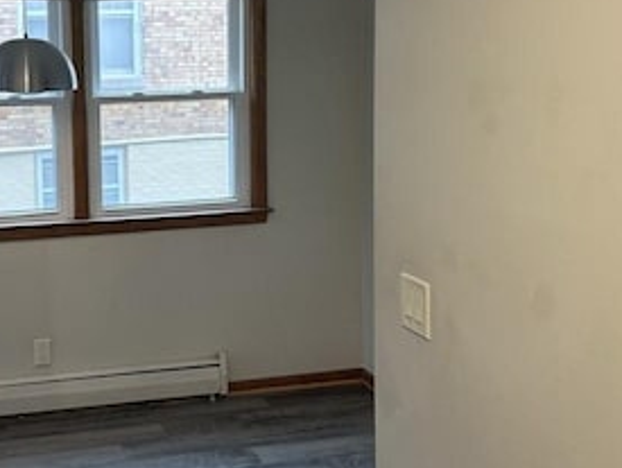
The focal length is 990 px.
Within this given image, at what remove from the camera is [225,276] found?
4.87m

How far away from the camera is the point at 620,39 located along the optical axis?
63.0 inches

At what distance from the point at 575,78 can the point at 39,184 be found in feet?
10.8

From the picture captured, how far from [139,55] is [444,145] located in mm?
2770

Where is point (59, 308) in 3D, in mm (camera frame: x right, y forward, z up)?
(-1180, 4583, -356)

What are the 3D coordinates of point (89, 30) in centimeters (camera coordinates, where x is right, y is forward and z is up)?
(-102, 442, 94)

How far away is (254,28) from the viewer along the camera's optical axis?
4688mm

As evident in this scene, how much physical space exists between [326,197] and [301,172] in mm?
185

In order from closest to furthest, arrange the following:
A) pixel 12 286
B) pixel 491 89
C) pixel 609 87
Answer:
pixel 609 87 < pixel 491 89 < pixel 12 286

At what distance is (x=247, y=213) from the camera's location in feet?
15.8

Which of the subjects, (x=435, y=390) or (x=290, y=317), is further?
(x=290, y=317)

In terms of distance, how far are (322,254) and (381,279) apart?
2647 mm

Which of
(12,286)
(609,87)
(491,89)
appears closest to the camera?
(609,87)

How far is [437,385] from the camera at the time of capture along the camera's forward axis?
2215 millimetres

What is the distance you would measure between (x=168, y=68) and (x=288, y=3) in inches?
26.1

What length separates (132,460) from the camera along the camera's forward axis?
13.8 feet

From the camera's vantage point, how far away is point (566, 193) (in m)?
1.76

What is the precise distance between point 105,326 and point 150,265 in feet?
1.19

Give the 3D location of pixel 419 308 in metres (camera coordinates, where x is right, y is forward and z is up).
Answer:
(0.23, 2.25, -0.16)

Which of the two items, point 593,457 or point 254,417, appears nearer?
point 593,457

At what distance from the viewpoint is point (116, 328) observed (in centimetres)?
471

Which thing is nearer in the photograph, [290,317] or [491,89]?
[491,89]

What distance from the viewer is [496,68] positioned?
6.25 feet
